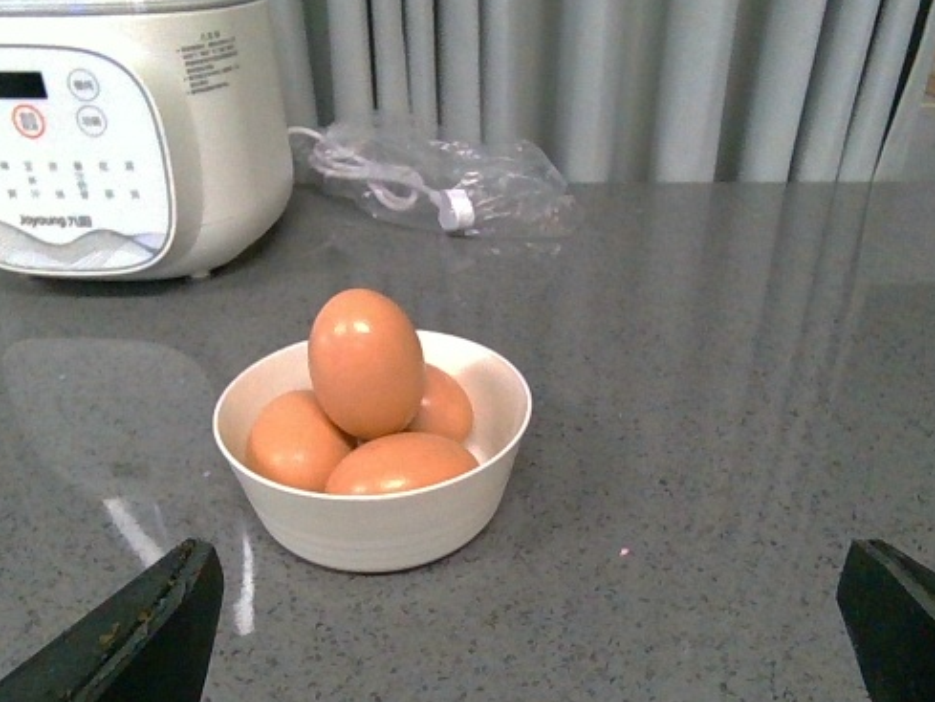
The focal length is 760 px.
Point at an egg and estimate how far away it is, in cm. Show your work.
Position in the image: (366, 352)
Endpoints: (366, 289), (366, 438)
Apparent span = 438 − 289 = 149 px
Physical span ≈ 5.3 cm
Depth = focal length × physical span / apparent span = 760 × 5.3 / 149 = 27.0 cm
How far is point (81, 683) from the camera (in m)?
0.072
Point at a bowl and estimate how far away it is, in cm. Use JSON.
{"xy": [396, 532], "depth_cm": 25.0}
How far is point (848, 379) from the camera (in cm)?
38.7
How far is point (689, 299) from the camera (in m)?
0.478
